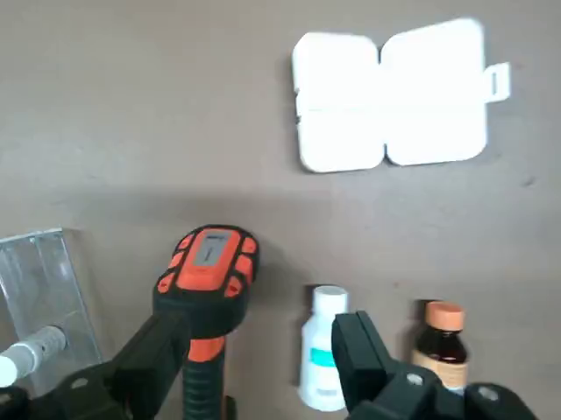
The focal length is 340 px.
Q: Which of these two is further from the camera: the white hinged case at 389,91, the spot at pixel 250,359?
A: The more distant is the spot at pixel 250,359.
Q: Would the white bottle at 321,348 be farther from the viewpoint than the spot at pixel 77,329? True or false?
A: False
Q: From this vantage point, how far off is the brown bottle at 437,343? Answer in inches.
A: Looks like 11.3 inches.
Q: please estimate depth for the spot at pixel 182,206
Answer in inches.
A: Somewhere near 12.4 inches.
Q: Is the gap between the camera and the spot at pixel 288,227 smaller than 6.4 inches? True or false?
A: False
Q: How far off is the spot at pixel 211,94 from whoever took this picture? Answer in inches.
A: 11.9 inches, roughly.
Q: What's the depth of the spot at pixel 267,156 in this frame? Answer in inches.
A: Estimated at 12.1 inches.
